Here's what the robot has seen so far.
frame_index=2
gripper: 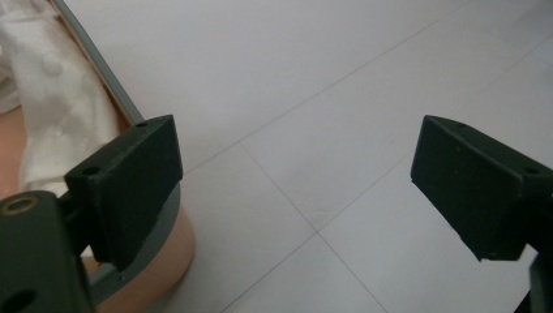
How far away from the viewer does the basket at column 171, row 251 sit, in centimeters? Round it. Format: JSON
{"value_cm": 14}
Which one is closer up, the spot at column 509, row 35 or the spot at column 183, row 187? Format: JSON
{"value": "spot at column 183, row 187"}
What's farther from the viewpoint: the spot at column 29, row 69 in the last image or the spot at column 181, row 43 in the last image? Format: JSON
{"value": "spot at column 181, row 43 in the last image"}
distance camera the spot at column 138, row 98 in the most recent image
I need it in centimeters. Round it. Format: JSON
{"value_cm": 25}
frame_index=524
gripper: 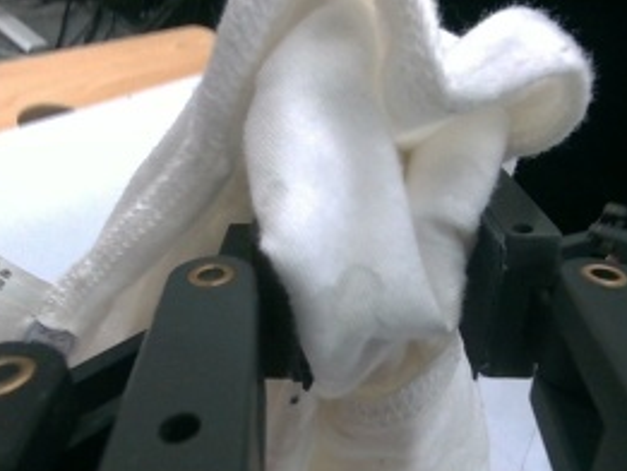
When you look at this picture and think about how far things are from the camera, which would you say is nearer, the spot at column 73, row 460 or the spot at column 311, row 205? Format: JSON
{"value": "spot at column 73, row 460"}
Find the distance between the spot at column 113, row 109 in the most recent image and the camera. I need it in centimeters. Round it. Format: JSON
{"value_cm": 41}
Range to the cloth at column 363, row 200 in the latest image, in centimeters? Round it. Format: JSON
{"value_cm": 9}
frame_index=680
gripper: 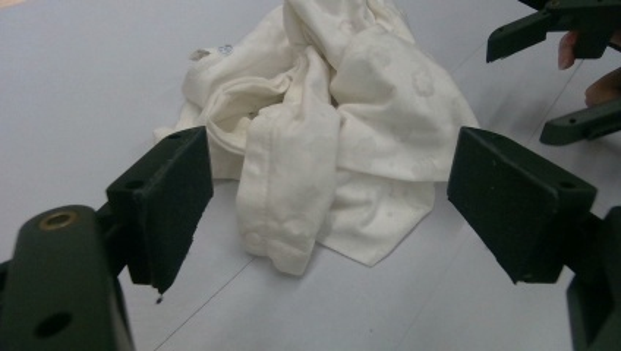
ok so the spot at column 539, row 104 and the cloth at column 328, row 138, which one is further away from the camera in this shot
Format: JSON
{"value": "spot at column 539, row 104"}
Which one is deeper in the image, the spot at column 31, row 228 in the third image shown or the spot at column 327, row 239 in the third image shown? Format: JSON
{"value": "spot at column 327, row 239 in the third image shown"}
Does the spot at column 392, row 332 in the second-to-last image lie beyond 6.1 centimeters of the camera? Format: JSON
{"value": true}
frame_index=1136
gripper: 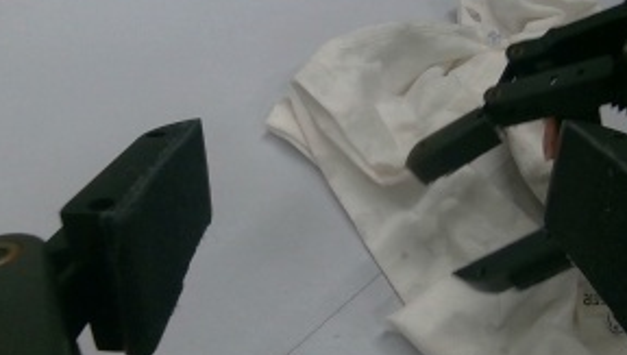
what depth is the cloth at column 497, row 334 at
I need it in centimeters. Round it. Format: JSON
{"value_cm": 21}
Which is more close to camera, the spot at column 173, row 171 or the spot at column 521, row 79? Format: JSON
{"value": "spot at column 173, row 171"}
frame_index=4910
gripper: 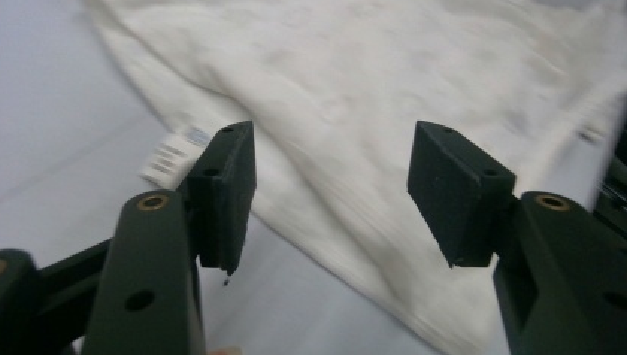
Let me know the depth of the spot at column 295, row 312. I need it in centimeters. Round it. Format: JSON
{"value_cm": 13}
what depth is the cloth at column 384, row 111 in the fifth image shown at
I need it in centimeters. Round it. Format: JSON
{"value_cm": 18}
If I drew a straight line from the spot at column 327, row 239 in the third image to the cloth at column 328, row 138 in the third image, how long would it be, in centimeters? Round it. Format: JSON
{"value_cm": 7}
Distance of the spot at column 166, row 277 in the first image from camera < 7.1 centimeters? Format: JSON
{"value": false}
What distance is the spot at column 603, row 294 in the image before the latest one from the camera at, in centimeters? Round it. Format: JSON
{"value_cm": 8}
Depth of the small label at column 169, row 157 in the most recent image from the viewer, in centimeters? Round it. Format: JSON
{"value_cm": 14}
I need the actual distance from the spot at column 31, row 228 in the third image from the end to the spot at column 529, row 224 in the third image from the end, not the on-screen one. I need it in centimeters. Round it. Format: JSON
{"value_cm": 11}
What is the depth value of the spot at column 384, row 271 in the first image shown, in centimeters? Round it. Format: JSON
{"value_cm": 18}
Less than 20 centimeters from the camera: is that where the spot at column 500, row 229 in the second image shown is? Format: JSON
{"value": true}
